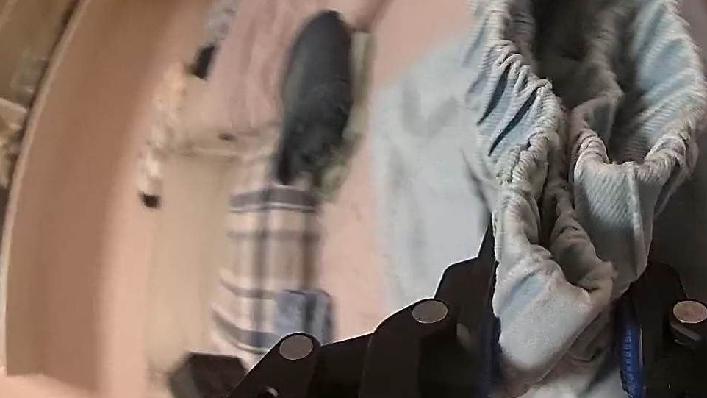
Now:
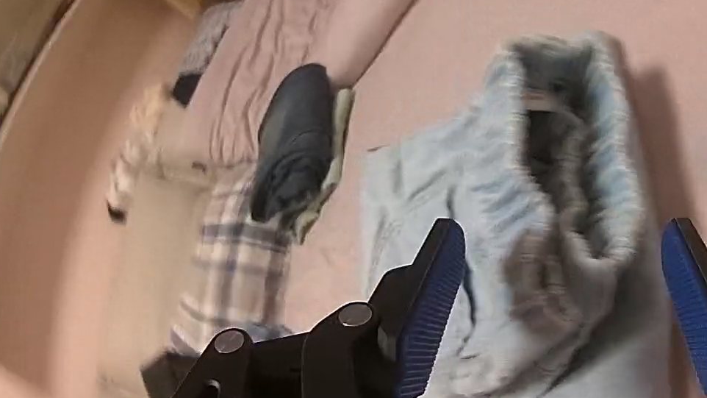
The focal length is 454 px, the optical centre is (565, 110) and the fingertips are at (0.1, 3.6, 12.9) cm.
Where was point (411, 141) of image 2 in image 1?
[423, 66]
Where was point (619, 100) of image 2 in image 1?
out of view
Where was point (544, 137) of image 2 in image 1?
[574, 23]
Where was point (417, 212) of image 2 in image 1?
[435, 148]
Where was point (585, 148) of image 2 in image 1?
[626, 25]
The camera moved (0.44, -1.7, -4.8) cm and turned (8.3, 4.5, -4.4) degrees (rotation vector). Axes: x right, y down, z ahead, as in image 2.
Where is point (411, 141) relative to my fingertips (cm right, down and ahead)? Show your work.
Same point in image 1: (423, 66)
Lens distortion: small
Corrected for the turn = (423, 66) rotated by (-8.3, -4.5, 4.4) degrees = (385, 119)
Shift in x = 385 − 411 = -26 px
Pixels from centre = 385 − 565 = -180 px
Depth = (focal length × move right − pixels from centre × move ahead) ÷ shift = (454 × 0.44 − (-180) × (-4.8)) ÷ (-26) = (199.76 − 864) ÷ (-26) = -664.24 ÷ (-26) = 25.5 cm
Right of the camera ≈ -9.0 cm
Down from the camera ≈ 1.8 cm
Offset = (right, down, depth) − fingertips = (-9.0, 1.8, 25.5) − (0.1, 3.6, 12.9) = (-9.1, -1.8, 12.6) cm
Would the fingertips close on that exact spot? no
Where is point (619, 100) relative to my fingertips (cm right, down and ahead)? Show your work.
Same point in image 1: out of view, so can't triangulate
Depth by eye ≈ 16.9 cm
Right of the camera = (x − centre x) × depth ÷ focal length = (619 − 565) × 16.9 ÷ 454 = 2.0 cm
Down from the camera = (y − centre y) × depth ÷ focal length = (100 − 110) × 16.9 ÷ 454 = -0.4 cm
Offset = (right, down, depth) − fingertips = (2.0, -0.4, 16.9) − (0.1, 3.6, 12.9) = (1.9, -4.0, 4.0) cm
Would the fingertips close on that exact spot? no
